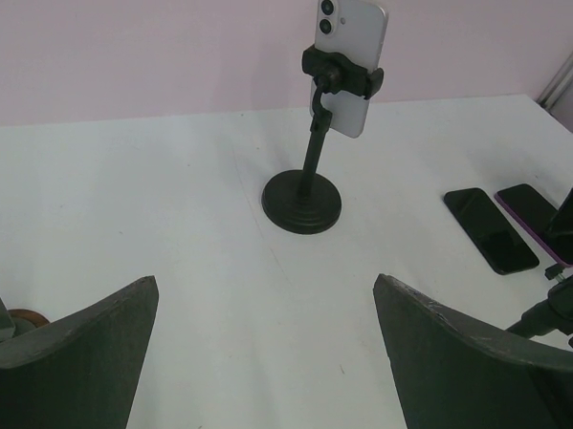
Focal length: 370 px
Fingertips to the white phone @ column 358, row 34: how far? In centimetres, please. No need to be exact. Answer in JSON. Answer: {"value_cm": 29}
Fingertips to the phone stand @ column 302, row 197: how far? In centimetres, please. No need to be exact. Answer in JSON. Answer: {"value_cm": 38}
